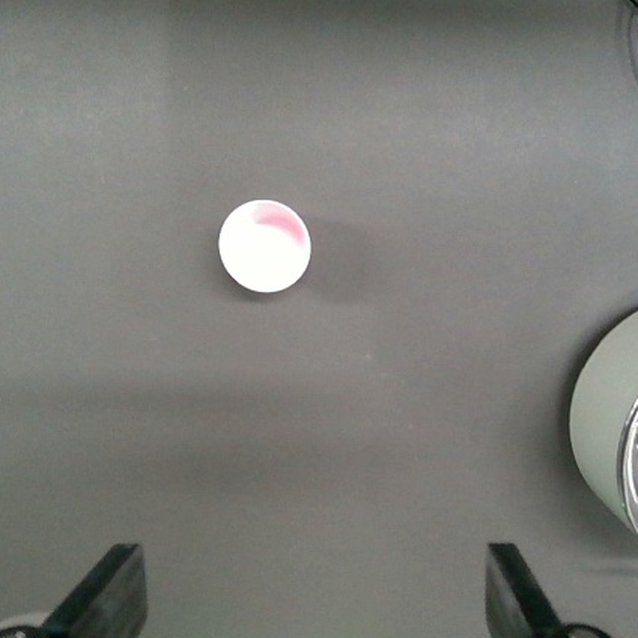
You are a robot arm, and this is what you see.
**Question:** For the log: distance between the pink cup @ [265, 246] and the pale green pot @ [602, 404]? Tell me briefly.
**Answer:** ~34.4 centimetres

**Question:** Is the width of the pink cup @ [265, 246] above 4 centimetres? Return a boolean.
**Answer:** True

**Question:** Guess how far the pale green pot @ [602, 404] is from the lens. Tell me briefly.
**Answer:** The camera is 52.1 centimetres from the pale green pot @ [602, 404].

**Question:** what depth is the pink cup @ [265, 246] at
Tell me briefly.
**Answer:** It's about 56.0 centimetres away.

